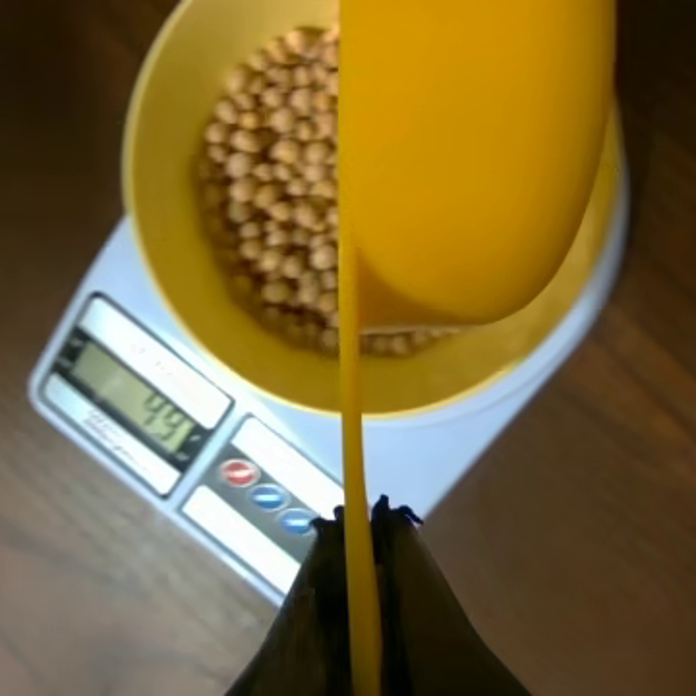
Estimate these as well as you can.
Give the along-axis distance from the fingertip plane to the scale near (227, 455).
Roughly 125 mm ahead of the tips.

Give the along-axis distance from the fingertip plane to the yellow bowl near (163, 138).
Roughly 99 mm ahead of the tips.

My hand camera: how far up or down to the yellow bowl from my aim?
You need 52 mm up.

sideways offset the scale vs gripper
Close to 46 mm to the left.

